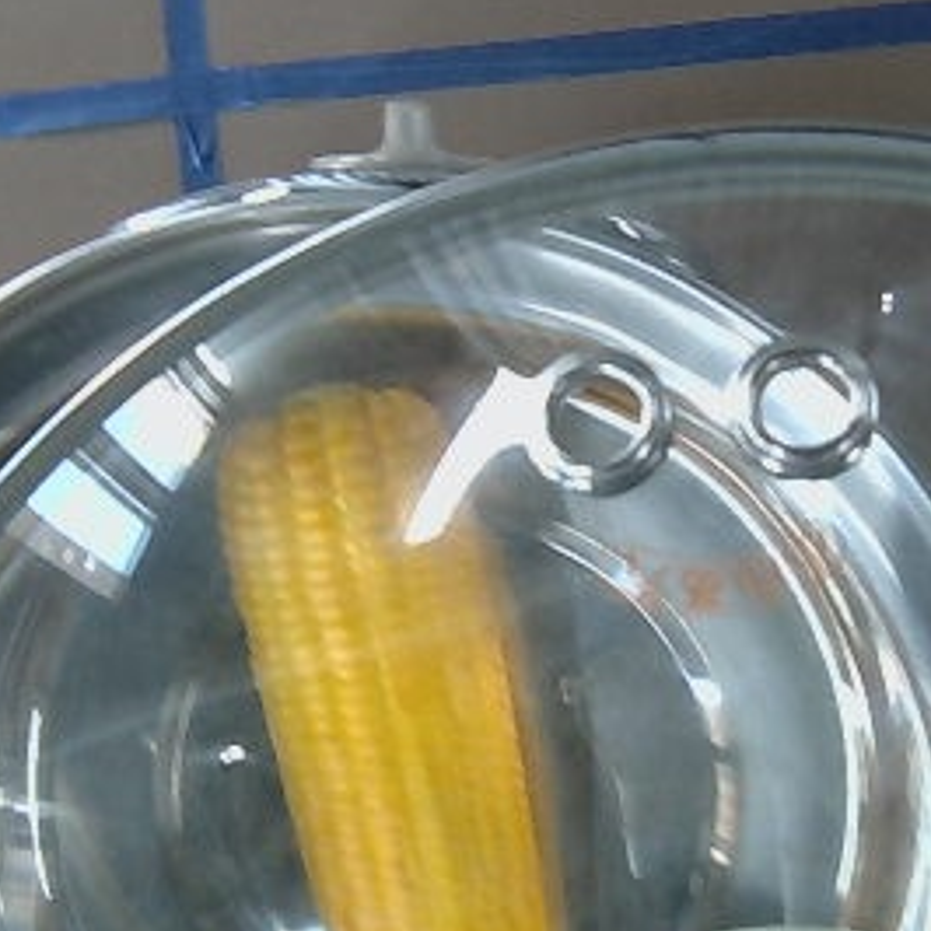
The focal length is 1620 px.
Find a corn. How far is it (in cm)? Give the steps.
Pixel: (386, 652)
Opposite edges: (288, 802), (529, 744)
Span in pixels = sqrt((529 - 288)^2 + (802 - 744)^2) = 248 px
True span: about 4.1 cm
Distance = focal length * true span / span in pixels = 1620 * 4.1 / 248 = 26.8 cm
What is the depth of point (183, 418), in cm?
22.6
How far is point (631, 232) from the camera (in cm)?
22.1
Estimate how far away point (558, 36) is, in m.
0.407
